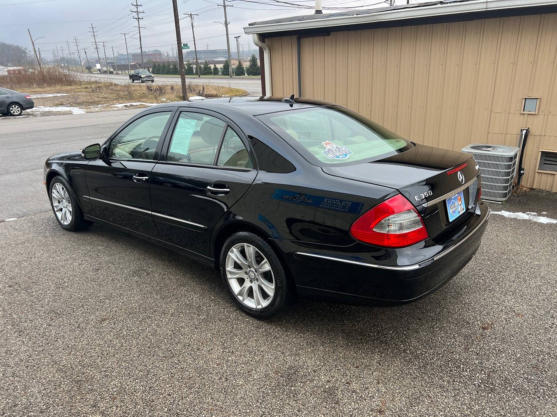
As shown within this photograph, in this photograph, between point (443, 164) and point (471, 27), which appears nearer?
point (443, 164)

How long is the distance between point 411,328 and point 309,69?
5.75 metres

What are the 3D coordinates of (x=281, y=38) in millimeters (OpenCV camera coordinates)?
(61, -3171, 7535)

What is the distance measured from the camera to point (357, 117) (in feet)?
11.9

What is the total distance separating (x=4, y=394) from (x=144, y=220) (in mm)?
1746

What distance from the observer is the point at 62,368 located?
2555 millimetres

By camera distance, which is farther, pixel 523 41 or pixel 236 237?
pixel 523 41

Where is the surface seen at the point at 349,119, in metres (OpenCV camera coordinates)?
(0.62, -0.78, 3.52)

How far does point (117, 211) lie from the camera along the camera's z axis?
4.03 meters

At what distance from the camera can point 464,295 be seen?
326 cm

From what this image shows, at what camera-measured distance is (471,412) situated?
213 centimetres

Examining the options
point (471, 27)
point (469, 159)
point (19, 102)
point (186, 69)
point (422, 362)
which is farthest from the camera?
point (186, 69)

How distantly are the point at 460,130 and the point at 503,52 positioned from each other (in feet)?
3.86

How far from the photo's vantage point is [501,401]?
2.19 metres

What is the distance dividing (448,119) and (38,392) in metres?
6.12

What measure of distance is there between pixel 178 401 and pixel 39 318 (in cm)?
154

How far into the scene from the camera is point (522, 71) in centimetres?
548

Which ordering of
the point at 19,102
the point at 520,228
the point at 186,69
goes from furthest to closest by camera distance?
the point at 186,69
the point at 19,102
the point at 520,228

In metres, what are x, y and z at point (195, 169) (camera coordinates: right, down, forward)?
(-0.67, -0.31, 3.22)

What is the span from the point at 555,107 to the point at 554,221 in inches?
67.1

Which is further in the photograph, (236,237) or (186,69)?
(186,69)

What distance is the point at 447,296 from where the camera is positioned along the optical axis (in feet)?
10.7

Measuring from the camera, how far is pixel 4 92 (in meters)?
19.2
